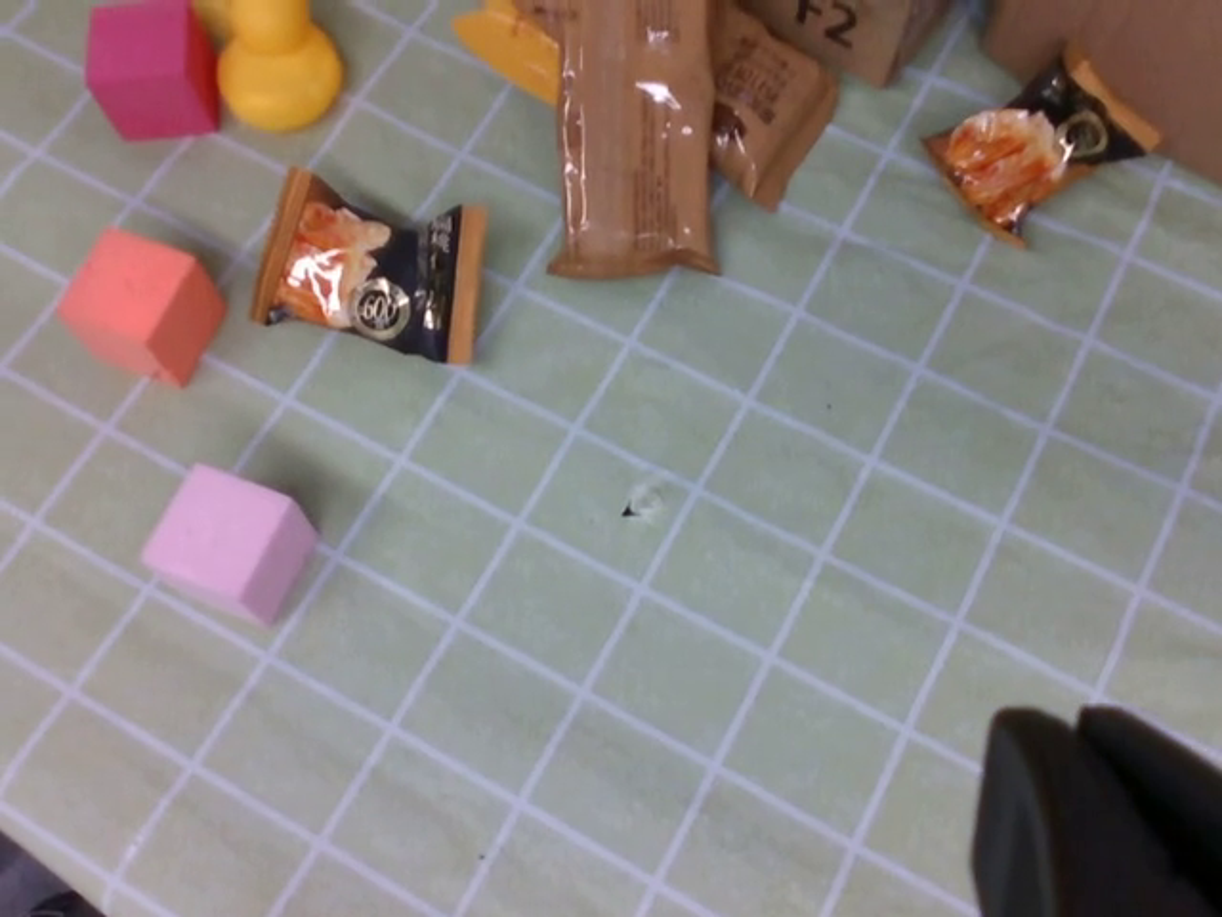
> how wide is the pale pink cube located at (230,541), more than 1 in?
yes
